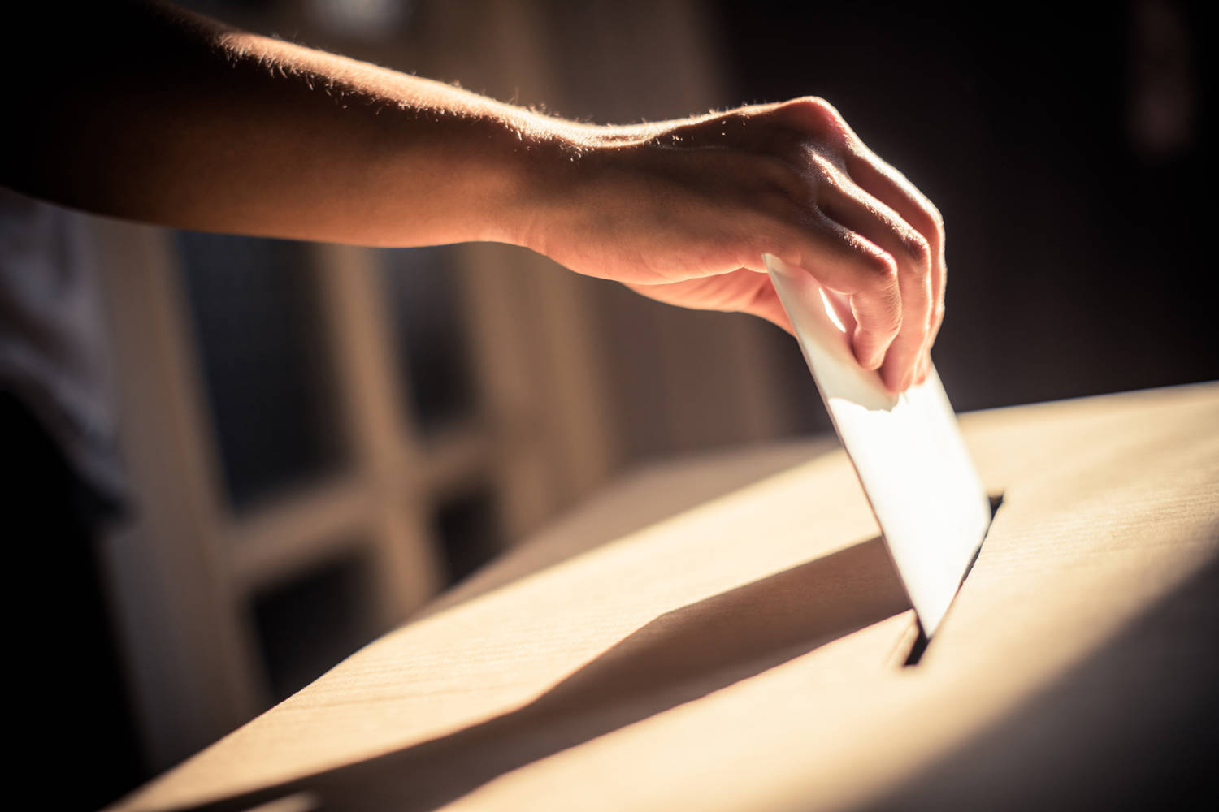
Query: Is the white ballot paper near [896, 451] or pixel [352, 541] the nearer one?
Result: The white ballot paper near [896, 451]
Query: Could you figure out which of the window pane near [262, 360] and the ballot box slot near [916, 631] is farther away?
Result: The window pane
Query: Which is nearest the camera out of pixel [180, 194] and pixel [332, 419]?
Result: Pixel [180, 194]
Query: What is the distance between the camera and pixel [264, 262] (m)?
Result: Around 1.114 m
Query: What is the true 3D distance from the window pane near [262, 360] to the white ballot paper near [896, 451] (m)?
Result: Around 0.835 m
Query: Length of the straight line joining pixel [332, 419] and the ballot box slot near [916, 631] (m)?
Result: Around 0.918 m
